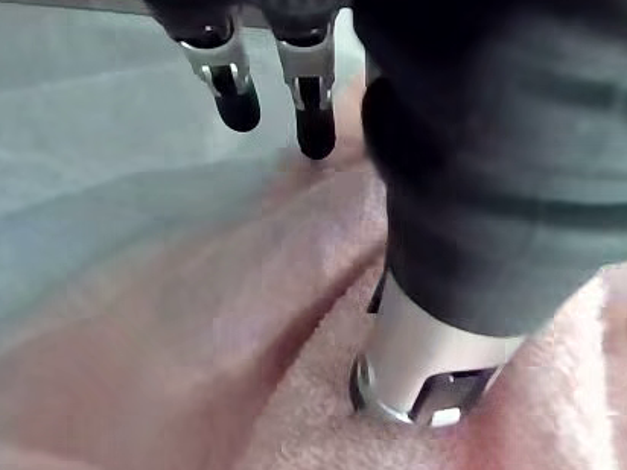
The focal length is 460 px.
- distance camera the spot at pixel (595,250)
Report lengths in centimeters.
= 5.9
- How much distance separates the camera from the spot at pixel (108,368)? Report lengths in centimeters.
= 15.3
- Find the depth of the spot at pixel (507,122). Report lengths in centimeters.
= 5.1
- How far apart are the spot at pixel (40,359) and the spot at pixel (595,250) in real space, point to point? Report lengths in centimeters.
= 15.6
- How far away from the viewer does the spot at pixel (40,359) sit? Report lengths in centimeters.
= 15.3
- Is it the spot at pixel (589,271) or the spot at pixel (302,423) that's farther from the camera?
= spot at pixel (302,423)
